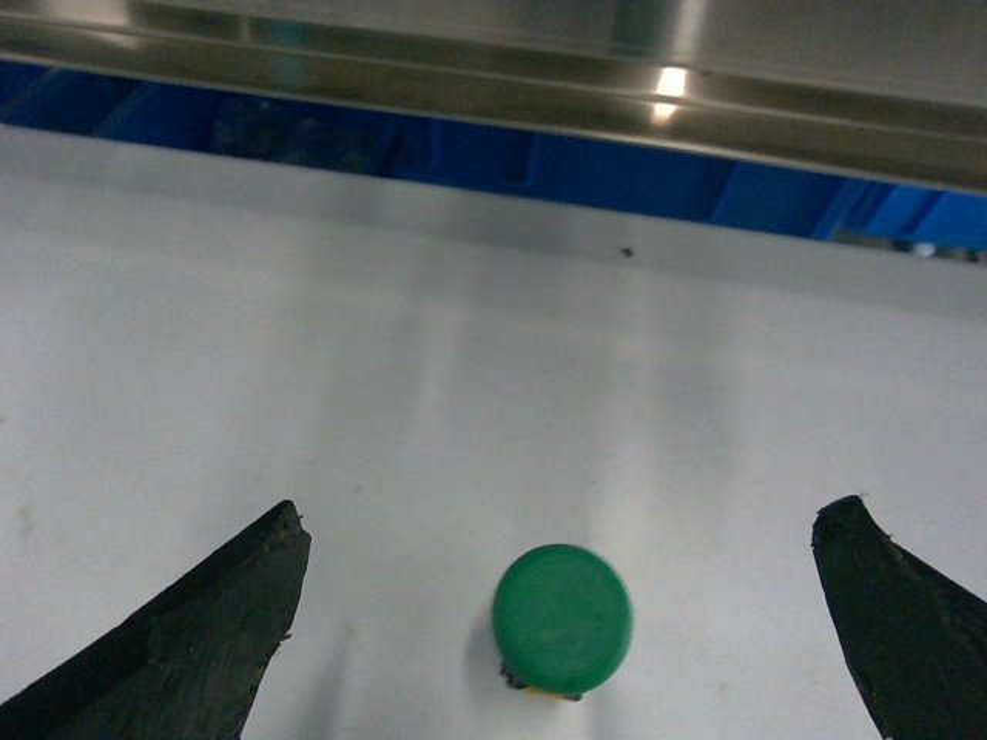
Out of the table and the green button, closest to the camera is the green button.
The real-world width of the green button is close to 35 millimetres.
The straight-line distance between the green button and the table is 152 millimetres.
